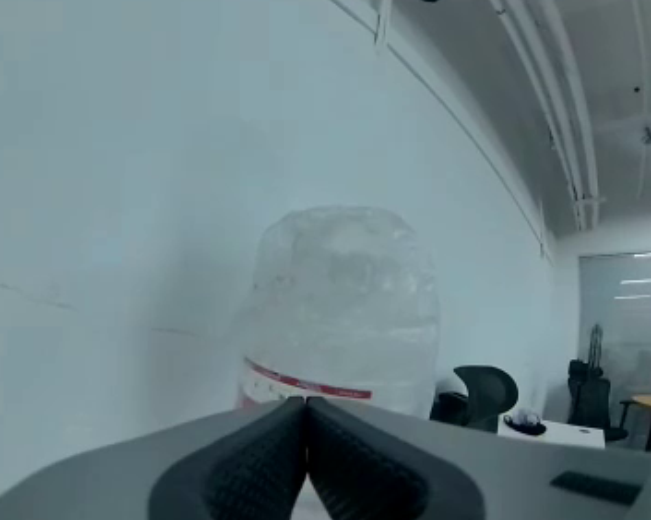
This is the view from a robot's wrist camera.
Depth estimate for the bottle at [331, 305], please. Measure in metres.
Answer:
About 0.258m.
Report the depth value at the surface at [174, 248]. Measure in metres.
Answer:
That's 0.355m.
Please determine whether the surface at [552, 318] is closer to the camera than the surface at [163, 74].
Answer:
no
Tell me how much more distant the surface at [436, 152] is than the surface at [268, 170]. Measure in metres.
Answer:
Depth difference is 0.431m.
